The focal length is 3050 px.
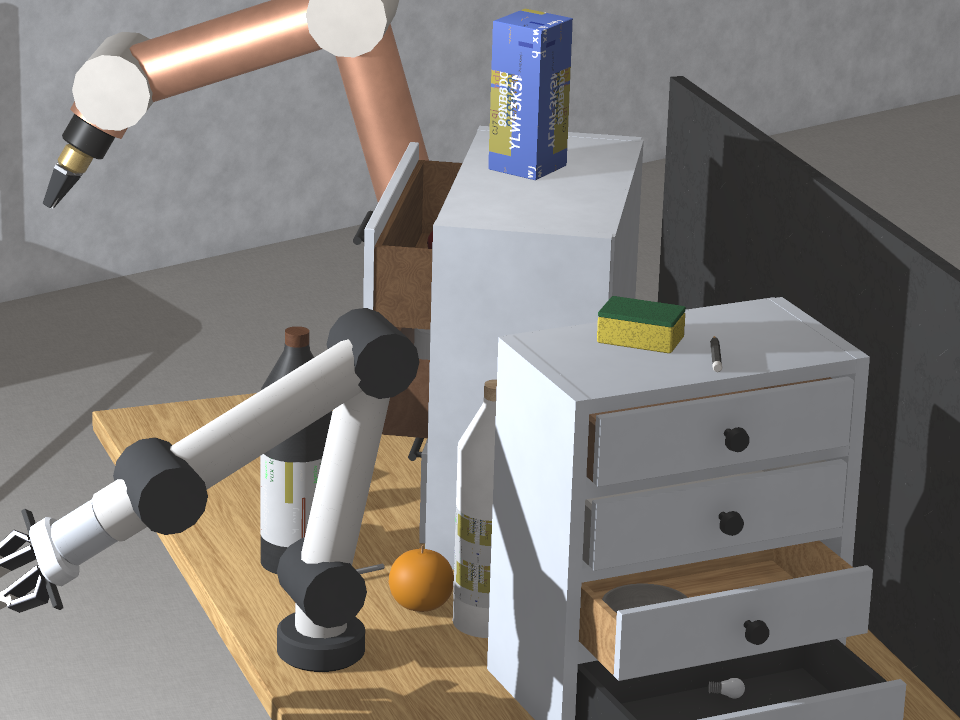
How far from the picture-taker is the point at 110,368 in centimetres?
620.6

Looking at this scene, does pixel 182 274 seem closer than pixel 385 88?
No

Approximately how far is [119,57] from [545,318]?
2.834 ft

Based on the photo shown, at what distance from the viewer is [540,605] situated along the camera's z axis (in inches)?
134.29

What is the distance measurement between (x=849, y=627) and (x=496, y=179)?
77.0cm

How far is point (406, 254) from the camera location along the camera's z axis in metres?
3.703

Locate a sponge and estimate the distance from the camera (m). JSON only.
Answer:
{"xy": [641, 324], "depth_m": 3.387}

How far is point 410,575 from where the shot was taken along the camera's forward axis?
12.043 feet

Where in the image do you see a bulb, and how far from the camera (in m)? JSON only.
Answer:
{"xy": [728, 687], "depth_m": 3.476}

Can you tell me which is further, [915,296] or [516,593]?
[915,296]

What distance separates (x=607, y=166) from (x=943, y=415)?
1.760 feet

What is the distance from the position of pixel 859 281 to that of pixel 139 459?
3.452 feet

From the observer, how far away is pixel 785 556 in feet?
11.692

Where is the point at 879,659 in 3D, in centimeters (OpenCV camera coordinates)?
(47.5, 35.6, 362.9)

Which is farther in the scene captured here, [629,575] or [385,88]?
[385,88]

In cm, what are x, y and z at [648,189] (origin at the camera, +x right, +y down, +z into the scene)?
(40.5, -41.0, 734.4)

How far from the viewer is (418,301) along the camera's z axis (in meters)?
3.724

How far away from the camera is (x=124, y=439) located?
4.163m

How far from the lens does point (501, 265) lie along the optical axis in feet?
12.010
